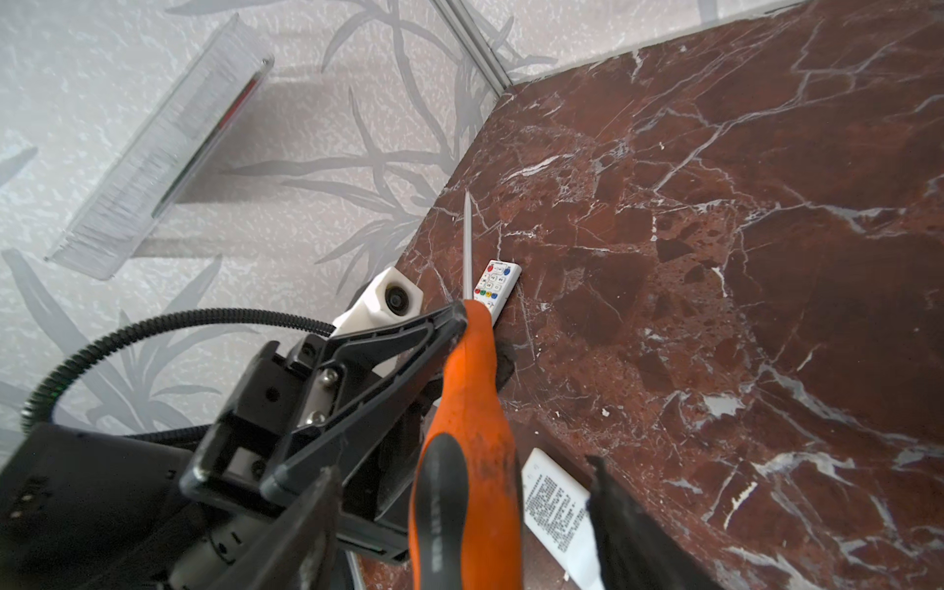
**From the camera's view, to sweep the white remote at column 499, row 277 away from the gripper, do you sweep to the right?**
Yes

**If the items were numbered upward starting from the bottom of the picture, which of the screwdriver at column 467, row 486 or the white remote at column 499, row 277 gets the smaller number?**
The screwdriver

